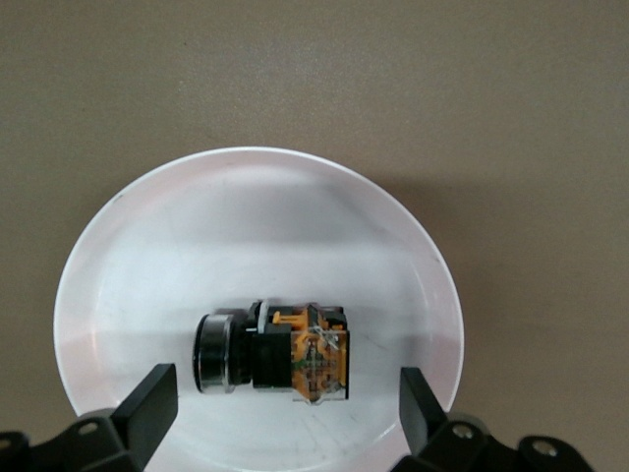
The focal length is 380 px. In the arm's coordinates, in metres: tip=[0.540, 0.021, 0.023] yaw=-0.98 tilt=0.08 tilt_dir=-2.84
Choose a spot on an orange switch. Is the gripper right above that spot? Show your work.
Orange switch: at (275, 353)
Going straight down, the gripper lands at: (291, 376)
Error right in the picture ≈ -0.007 m
Error up in the picture ≈ 0.012 m
Picture right, in the arm's axes = (cos(yaw), sin(yaw)) = (cos(-0.98), sin(-0.98)) = (0.557, -0.830)
Picture up, in the arm's axes = (-sin(yaw), cos(yaw)) = (0.830, 0.557)
Move = error right × picture right + error up × picture up = -0.007 × (0.557, -0.830) + 0.012 × (0.830, 0.557) = (0.006, 0.012) m
New position = tip + move = (0.540, 0.021) + (0.006, 0.012) = (0.546, 0.033) m
Distance to move = √(0.006² + 0.012²) = 0.013 m
Lined up (within 0.02 m)? 0.013 < 0.02, so yes
